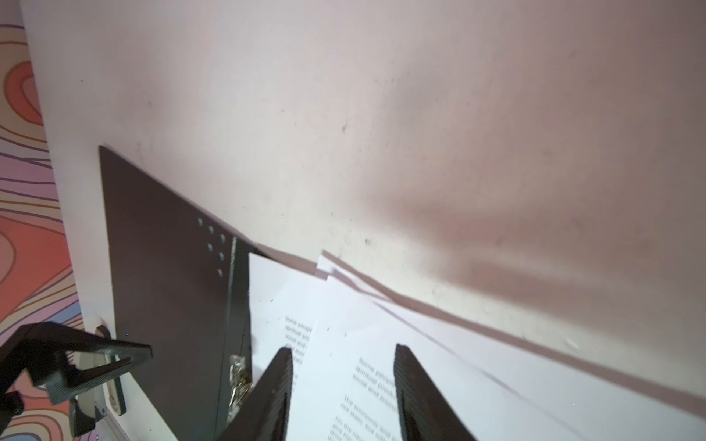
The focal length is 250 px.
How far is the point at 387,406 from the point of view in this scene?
14.0 cm

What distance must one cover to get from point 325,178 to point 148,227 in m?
0.22

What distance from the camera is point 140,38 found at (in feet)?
0.67

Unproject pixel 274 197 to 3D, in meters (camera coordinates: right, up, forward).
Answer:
(-0.041, 0.014, 0.157)

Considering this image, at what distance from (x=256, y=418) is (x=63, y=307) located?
68.5cm

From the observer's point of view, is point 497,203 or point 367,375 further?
point 367,375

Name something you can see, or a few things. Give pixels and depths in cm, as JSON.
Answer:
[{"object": "files", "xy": [381, 317], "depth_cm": 13.2}]

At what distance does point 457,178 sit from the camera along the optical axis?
103 millimetres

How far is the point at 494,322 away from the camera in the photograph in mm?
105

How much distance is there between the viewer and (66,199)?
39.5cm

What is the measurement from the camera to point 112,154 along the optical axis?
0.878 feet

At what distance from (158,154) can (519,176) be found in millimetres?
266

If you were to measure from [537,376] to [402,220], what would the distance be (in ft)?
0.26

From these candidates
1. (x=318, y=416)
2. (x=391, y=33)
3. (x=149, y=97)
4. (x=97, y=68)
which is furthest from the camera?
(x=97, y=68)

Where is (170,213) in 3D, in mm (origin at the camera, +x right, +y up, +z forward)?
(-156, 6, 227)

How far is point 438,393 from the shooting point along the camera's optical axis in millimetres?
69

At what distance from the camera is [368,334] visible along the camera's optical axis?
13.8cm
